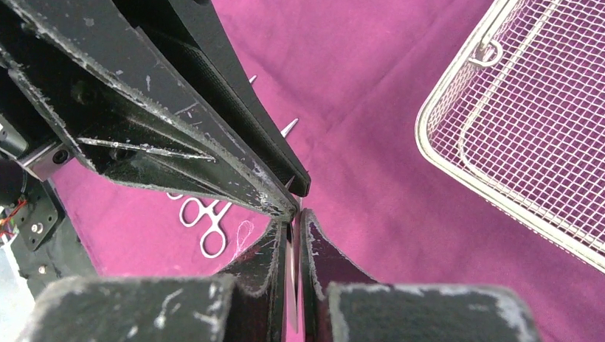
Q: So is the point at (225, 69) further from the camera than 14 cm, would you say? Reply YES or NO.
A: NO
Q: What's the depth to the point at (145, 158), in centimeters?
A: The point at (145, 158) sits about 12.9 cm away.
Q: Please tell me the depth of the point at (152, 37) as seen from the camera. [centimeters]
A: Around 9.5 cm.
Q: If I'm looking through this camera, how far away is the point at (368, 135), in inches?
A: Roughly 10.7 in from the viewpoint.
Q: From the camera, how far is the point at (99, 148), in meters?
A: About 0.119 m from the camera.
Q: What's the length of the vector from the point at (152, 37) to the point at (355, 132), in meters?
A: I'd say 0.203 m.
